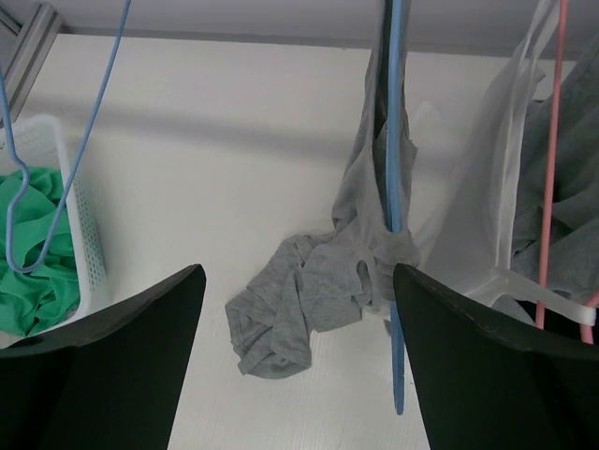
The distance between the lens and the spot at pixel <303, 70> is 0.644 m.
Between the spot at pixel <23, 64> and the spot at pixel <505, 51>, the nearer to the camera turns out to be the spot at pixel <505, 51>.
In this photo, of the spot at pixel <65, 170> and the spot at pixel <70, 57>, the more distant one is the spot at pixel <70, 57>.
Taking depth into account, the spot at pixel <65, 170> and the spot at pixel <342, 127> are 0.425 m apart.
